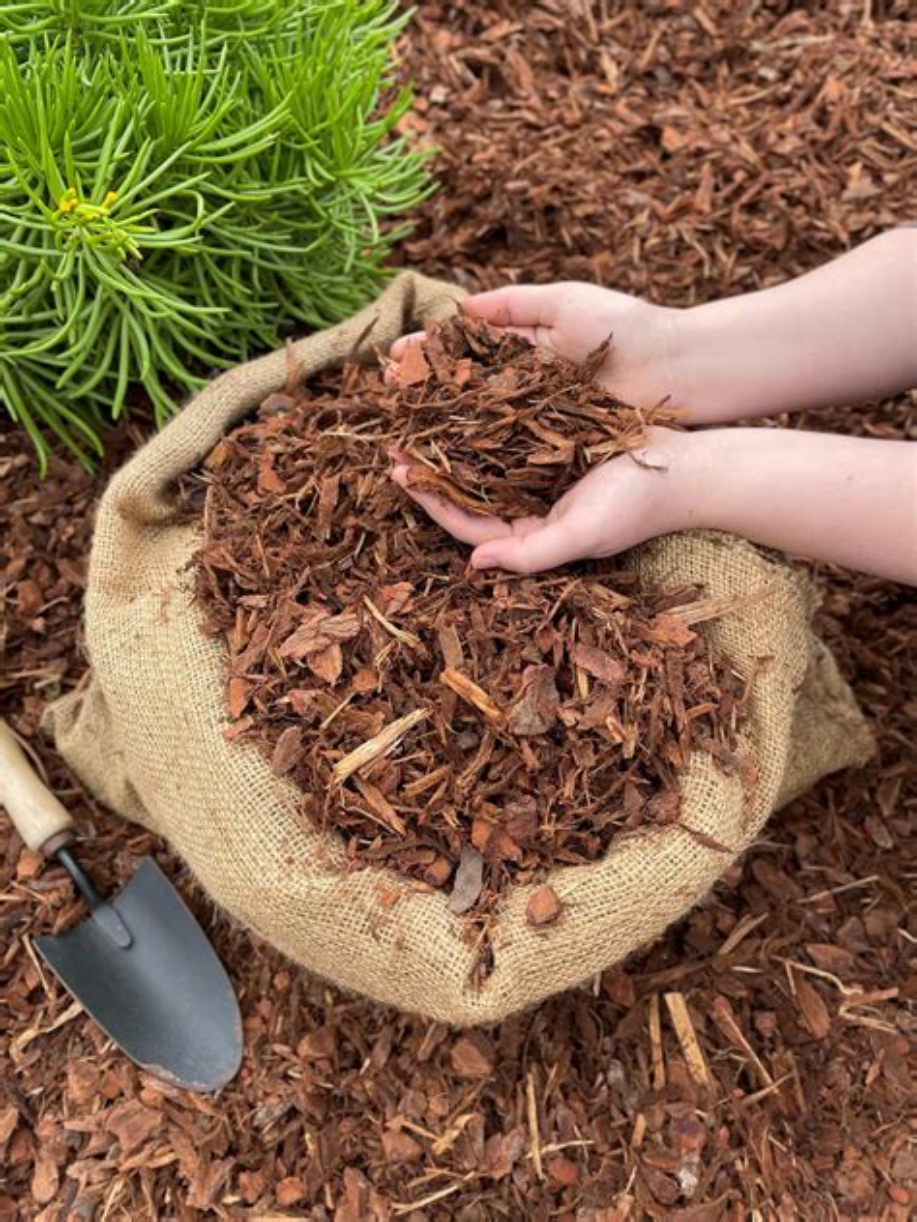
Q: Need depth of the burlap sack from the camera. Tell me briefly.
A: That's 40.1 in.
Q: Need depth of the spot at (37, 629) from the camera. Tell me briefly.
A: That's 49.0 in.
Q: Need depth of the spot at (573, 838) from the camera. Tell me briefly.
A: That's 40.2 in.
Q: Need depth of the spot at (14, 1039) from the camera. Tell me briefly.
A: That's 45.6 in.
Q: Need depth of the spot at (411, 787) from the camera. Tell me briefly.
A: That's 39.7 in.
